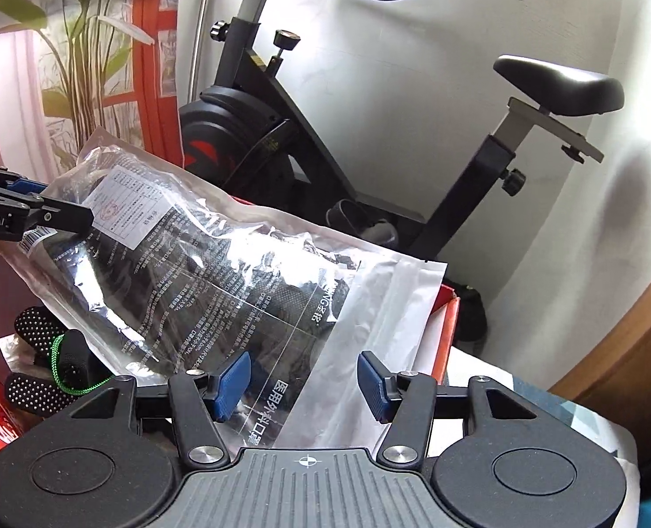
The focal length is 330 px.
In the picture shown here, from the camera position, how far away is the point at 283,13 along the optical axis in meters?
0.763

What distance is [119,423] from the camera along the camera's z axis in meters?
0.057

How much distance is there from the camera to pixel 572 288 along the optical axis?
507 millimetres

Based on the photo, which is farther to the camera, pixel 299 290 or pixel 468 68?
pixel 468 68

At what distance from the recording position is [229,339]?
0.168 metres

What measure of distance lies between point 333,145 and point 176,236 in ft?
2.800

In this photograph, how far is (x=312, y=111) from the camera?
92.9 cm

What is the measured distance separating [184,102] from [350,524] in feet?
3.914

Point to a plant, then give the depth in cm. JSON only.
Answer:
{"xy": [81, 61], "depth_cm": 35.0}

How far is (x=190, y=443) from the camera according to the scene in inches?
2.24

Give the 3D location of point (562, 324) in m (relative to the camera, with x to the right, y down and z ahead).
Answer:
(0.447, 0.105, 0.493)

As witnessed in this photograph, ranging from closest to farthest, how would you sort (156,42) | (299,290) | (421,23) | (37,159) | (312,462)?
(312,462)
(299,290)
(37,159)
(156,42)
(421,23)

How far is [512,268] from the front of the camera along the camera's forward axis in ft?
3.017

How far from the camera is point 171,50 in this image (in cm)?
51.0

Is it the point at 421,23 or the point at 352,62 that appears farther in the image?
the point at 352,62

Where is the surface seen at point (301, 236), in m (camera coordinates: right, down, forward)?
(-0.015, -0.017, 0.206)

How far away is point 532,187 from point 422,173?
32.4 centimetres

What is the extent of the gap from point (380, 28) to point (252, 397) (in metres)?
0.908
